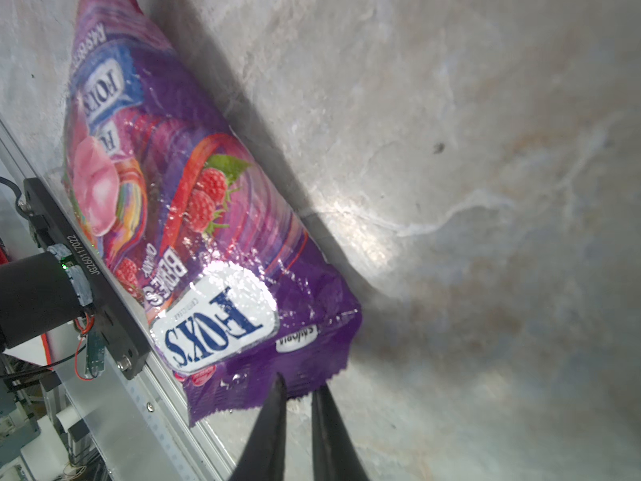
Range to the purple candy packet @ <184, 199>? about 8.8 centimeters
How far into the scene is the marbled table @ <518, 209>, counting from the camera? about 6.7 centimeters
Depth to the surface at <533, 174>, please. about 6.4 centimeters
Calculate the distance from the surface at <422, 380> to the surface at <556, 433>. about 3.4 centimeters
